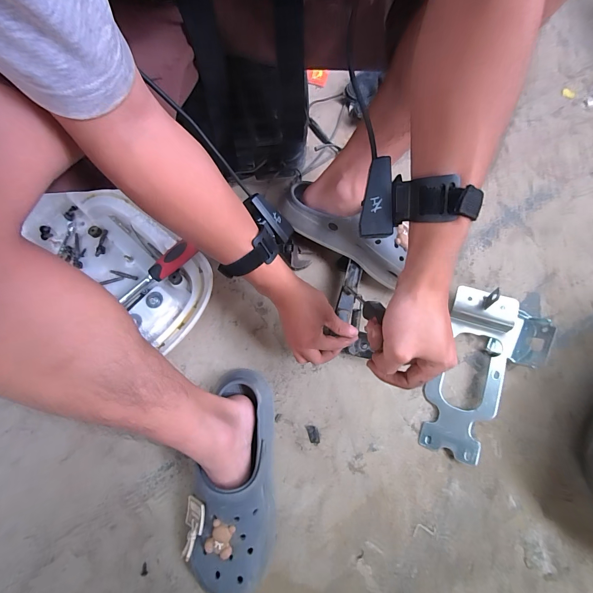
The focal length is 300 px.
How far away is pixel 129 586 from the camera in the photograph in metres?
0.409

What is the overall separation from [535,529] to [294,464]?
0.350 metres

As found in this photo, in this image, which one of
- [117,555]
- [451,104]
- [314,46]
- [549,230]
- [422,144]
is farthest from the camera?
[549,230]

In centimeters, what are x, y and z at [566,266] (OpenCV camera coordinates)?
(48.3, -5.3, 54.1)

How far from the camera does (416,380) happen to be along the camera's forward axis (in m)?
0.293

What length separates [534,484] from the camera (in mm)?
442

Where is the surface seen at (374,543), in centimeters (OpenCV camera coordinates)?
(10.9, 34.5, 42.3)

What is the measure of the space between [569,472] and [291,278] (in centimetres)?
50.0

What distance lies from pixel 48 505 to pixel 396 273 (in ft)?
2.013

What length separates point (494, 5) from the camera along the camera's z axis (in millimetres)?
198

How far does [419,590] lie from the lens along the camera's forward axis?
0.408 metres

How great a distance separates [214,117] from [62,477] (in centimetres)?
55.3

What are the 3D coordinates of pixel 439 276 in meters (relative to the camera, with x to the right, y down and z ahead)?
(0.123, -0.017, 0.259)

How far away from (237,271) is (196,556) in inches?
13.97

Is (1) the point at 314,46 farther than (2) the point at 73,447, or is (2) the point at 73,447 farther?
(2) the point at 73,447

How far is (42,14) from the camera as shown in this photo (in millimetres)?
155

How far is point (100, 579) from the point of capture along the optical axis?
411mm

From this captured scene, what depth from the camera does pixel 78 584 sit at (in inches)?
16.10

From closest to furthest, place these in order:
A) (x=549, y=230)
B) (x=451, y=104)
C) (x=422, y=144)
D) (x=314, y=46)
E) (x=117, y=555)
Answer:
(x=451, y=104), (x=422, y=144), (x=314, y=46), (x=117, y=555), (x=549, y=230)

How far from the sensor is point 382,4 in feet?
1.002

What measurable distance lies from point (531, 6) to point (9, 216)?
0.374m

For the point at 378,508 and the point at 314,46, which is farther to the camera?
the point at 378,508

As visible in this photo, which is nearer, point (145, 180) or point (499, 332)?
point (145, 180)
